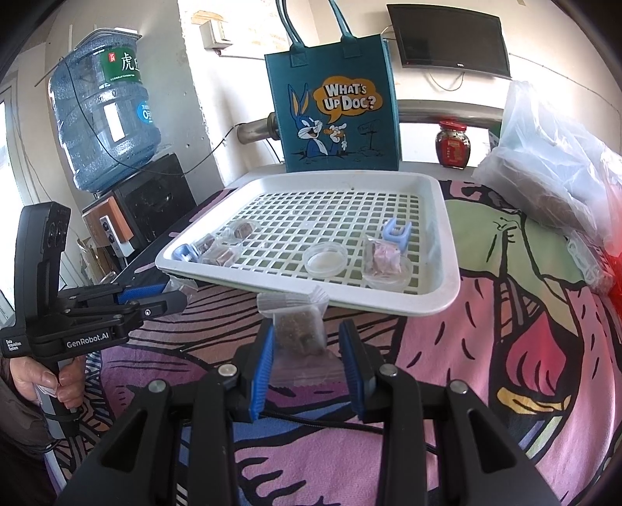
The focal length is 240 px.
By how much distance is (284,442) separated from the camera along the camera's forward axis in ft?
0.37

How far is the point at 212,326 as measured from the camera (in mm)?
198

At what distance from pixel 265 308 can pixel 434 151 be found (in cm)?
159.8

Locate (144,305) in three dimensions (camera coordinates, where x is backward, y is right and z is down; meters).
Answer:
(-0.149, -0.124, 0.033)

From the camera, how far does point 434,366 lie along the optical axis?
0.13 m

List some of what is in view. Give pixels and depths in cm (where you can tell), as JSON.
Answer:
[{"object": "red jar", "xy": [453, 144], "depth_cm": 38.2}, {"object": "large clear plastic bag", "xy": [556, 164]}, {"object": "water bottle", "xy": [105, 105]}]

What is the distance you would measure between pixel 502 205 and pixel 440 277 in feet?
0.82

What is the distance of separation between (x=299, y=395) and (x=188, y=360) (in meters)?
0.10

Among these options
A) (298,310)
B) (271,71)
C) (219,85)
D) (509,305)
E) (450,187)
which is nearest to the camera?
(298,310)

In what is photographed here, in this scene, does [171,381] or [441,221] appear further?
[441,221]

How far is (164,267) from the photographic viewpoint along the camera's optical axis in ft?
0.74

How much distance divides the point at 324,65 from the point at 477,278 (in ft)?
1.53

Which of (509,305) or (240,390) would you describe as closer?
(240,390)

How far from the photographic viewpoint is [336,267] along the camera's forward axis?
0.21 metres

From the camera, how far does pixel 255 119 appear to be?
639 mm

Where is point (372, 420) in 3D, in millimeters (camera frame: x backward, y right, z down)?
(-66, 22, 54)

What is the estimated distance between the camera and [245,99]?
0.57m

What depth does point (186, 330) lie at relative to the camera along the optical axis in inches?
7.82
